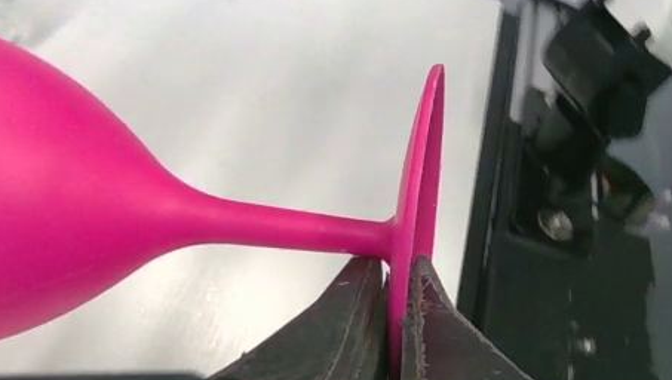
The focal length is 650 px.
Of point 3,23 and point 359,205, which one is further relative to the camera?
point 3,23

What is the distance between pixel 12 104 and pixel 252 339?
0.908 feet

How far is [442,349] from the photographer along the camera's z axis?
0.087 meters

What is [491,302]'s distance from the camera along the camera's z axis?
43.7 centimetres

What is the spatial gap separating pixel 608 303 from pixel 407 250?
394 millimetres

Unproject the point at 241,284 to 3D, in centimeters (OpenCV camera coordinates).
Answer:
(-5.7, 5.8, 41.0)

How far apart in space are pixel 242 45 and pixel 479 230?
261 mm

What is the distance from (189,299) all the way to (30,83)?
10.87 inches

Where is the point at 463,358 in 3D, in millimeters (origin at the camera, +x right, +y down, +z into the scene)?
(17, 22, 84)

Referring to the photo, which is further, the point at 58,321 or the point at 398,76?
the point at 398,76

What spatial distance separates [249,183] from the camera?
0.467 metres

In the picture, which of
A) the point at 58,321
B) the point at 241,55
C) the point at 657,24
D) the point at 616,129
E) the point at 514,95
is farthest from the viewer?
the point at 514,95

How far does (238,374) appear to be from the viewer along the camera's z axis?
0.263ft

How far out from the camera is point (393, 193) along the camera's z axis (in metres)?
0.491

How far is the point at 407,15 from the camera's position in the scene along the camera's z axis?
67.1cm

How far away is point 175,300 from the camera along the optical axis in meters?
0.393

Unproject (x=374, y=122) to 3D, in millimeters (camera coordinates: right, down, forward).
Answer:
(34, -56, 541)

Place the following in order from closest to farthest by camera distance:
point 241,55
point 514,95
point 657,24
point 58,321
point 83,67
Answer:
point 58,321, point 657,24, point 83,67, point 241,55, point 514,95

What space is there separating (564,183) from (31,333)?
399 mm

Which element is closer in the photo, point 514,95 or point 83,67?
point 83,67

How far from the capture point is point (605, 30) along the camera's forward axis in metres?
0.439

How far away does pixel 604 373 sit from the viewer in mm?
416

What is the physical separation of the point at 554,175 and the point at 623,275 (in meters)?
0.101
